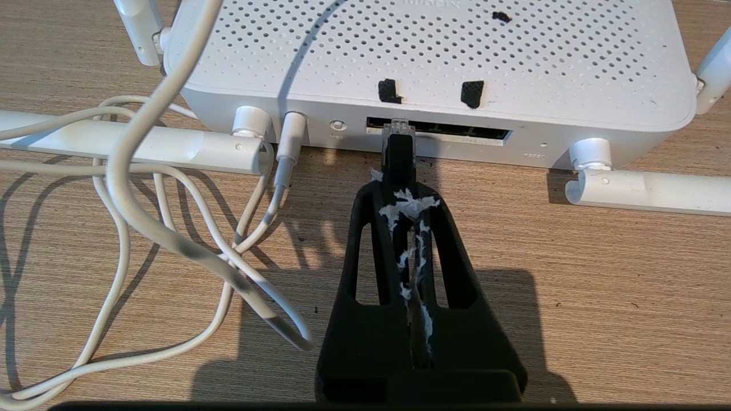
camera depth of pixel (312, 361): 13.1 cm.
